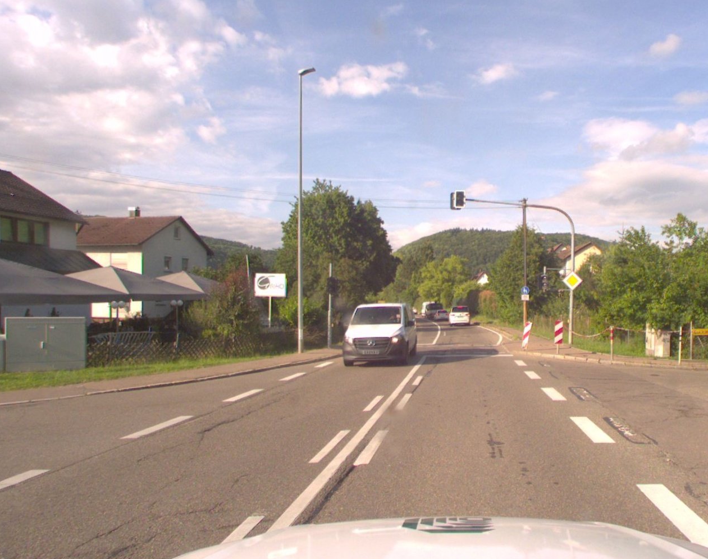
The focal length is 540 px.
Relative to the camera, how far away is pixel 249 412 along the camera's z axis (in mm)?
9134

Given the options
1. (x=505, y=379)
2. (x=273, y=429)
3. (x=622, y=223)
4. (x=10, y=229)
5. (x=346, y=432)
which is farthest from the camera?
(x=10, y=229)

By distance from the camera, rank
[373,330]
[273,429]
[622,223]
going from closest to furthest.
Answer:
[273,429], [373,330], [622,223]

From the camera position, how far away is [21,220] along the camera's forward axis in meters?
33.2

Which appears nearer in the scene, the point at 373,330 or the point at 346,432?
the point at 346,432

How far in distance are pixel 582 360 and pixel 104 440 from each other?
13.1m

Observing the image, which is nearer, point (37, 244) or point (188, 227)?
point (37, 244)

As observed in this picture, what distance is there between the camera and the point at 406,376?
12.9 metres

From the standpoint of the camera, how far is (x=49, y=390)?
1336 centimetres

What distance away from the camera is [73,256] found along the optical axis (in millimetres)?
35340

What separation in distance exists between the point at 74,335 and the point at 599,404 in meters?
14.8

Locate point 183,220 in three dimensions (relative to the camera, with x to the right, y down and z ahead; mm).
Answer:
(-13701, -4716, 49002)

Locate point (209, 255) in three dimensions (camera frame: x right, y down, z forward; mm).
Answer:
(-12633, -2027, 52857)

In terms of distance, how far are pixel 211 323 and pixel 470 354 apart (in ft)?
37.4

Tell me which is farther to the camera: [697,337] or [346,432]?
[697,337]

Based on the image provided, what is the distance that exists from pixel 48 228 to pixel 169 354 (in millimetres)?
16293

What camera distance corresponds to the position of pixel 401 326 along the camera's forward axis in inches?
656

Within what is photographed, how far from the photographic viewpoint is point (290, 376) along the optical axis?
46.6ft

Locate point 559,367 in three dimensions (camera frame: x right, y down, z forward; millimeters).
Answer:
(5587, 2344, 13870)

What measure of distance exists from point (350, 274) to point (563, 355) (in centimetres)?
2484

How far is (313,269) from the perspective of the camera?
48378mm

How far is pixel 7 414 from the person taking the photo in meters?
10.8

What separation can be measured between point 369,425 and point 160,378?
865 centimetres
